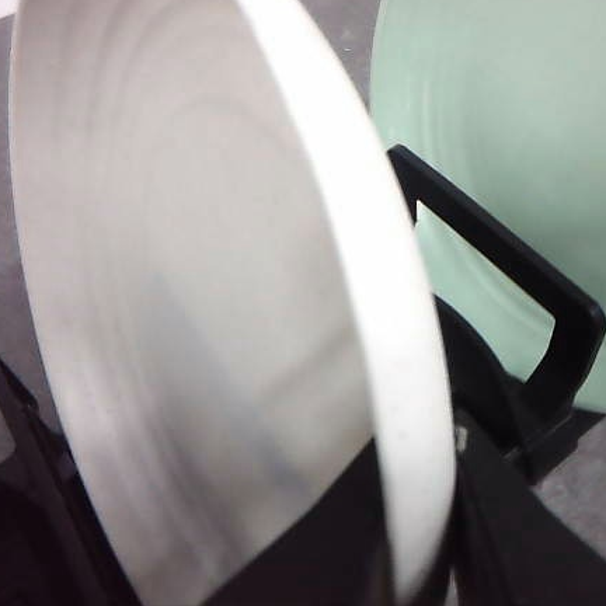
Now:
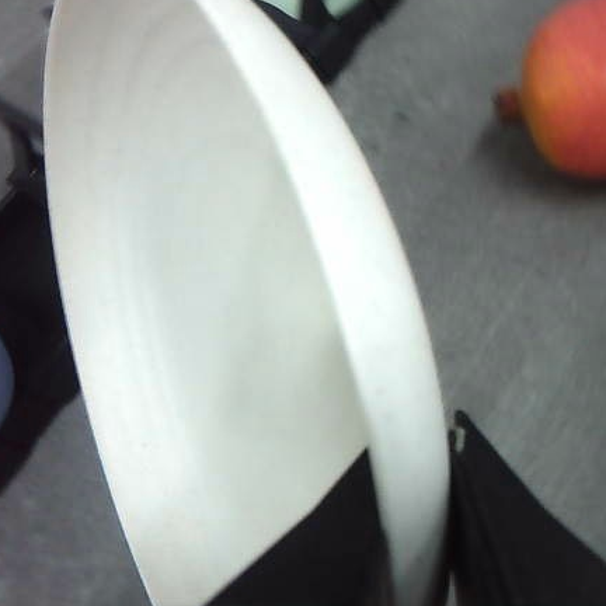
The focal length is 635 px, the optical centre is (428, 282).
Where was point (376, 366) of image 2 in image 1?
moved
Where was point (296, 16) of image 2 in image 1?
[522, 384]
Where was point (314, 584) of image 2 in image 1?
on the gripper
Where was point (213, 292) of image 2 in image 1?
out of view
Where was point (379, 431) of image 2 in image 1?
moved
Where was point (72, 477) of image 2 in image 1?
out of view
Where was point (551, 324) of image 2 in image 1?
out of view
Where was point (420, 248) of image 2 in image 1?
out of view
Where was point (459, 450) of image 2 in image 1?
on the gripper
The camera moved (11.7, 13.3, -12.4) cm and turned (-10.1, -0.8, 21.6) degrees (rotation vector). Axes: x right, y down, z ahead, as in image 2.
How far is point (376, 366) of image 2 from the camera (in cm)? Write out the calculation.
In image 1: it moved, so can't triangulate
Estimated depth ≈ 8.0 cm
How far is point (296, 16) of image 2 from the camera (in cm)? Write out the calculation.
In image 1: (522, 384)
Lens distortion: small
With the camera's turn undone = (522, 384) rotated by (10.1, 0.8, -21.6) degrees = (540, 231)
Disparity in x = 540 - 296 = 244 px
Pixels from centre = 540 - 428 = 112 px
Depth = (focal length · move right - pixels from centre · move ahead) / disparity = (635 · 11.7 - 112 · (-12.4)) / 244 = (7429.5 - (-1388.8)) / 244 = 8818.3 / 244 = 36.1 cm
